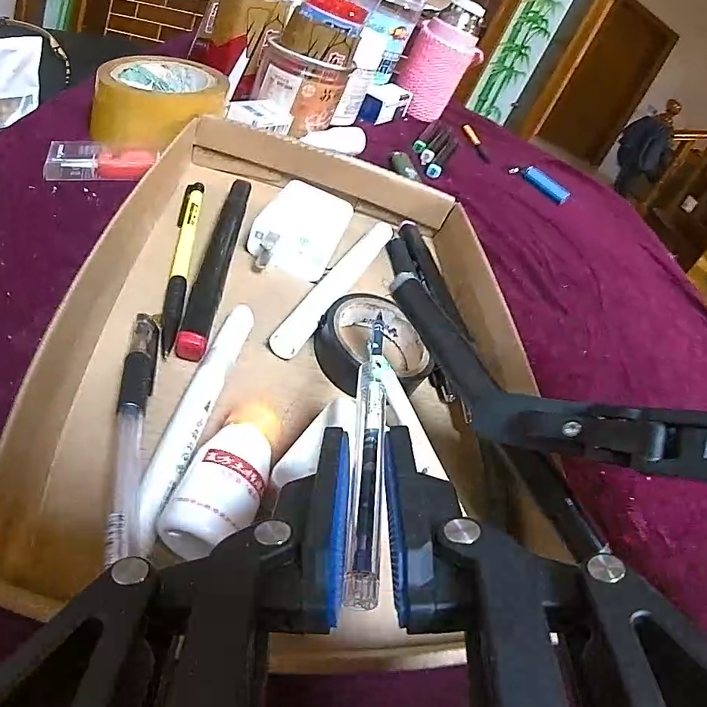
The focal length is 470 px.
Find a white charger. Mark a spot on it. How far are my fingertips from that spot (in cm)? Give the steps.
Where the fingertips would meet: pixel (365, 439), depth: about 13.1 cm
White charger: pixel (301, 232), depth: about 25.0 cm
Ahead = object depth - fingertip depth = 25.0 - 13.1 = 11.9 cm
Right of the fingertips: about -3.5 cm
Down from the fingertips: about -8.2 cm
Straight-line distance = sqrt(ahead^2 + right^2 + down^2) = sqrt(11.9^2 + (-3.5)^2 + (-8.2)^2) = 14.9 cm
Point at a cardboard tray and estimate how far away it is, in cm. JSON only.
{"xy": [65, 382], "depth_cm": 15.1}
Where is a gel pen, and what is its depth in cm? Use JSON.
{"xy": [135, 412], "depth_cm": 14.4}
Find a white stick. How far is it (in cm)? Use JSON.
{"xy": [331, 292], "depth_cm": 24.3}
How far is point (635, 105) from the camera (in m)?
4.220
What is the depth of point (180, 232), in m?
0.244
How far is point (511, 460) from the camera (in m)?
0.181
